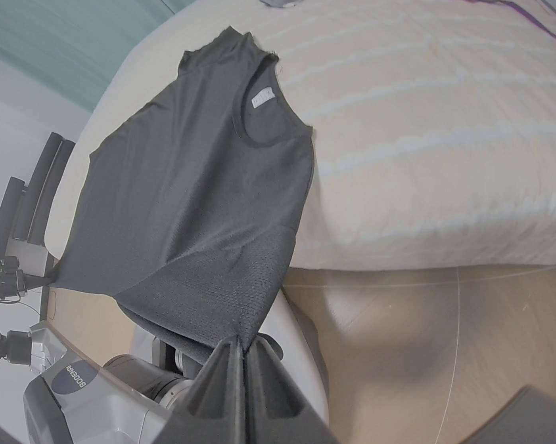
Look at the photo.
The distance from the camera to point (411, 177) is 16.7cm.
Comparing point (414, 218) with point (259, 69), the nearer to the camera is point (414, 218).
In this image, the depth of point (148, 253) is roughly 23.3cm.
